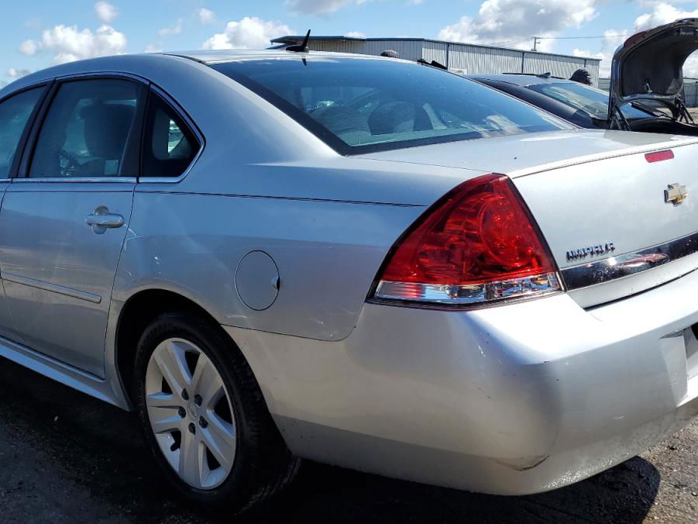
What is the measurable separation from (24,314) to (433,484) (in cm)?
210

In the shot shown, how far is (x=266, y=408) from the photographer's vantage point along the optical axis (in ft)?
7.68

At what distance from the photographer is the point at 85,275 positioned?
2832 mm

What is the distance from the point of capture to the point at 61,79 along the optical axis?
3380 millimetres

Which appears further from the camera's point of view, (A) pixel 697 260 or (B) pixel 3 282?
(B) pixel 3 282

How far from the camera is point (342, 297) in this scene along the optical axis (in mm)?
2028

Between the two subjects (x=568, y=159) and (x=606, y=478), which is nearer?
(x=568, y=159)

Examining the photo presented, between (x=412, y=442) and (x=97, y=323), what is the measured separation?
141 cm

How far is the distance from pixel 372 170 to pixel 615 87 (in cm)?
437

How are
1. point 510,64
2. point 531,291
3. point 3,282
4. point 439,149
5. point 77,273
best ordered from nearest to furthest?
1. point 531,291
2. point 439,149
3. point 77,273
4. point 3,282
5. point 510,64

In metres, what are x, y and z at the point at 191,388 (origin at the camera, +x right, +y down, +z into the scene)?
(-0.53, 0.43, 2.55)

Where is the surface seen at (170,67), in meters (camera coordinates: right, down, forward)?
(-0.67, -0.72, 2.87)

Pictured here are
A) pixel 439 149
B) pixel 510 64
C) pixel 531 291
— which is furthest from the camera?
pixel 510 64

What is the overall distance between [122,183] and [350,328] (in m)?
1.23

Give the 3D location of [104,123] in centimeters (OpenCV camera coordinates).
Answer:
(-98, -56, 306)

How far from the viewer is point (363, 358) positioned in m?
2.01

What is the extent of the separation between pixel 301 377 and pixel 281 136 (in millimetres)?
759

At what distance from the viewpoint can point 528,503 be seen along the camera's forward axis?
272 centimetres

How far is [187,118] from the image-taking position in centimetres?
266

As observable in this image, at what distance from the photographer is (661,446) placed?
3129mm

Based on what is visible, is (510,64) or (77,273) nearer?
(77,273)

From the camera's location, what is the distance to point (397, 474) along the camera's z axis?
2130 millimetres

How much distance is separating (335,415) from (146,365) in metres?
0.90
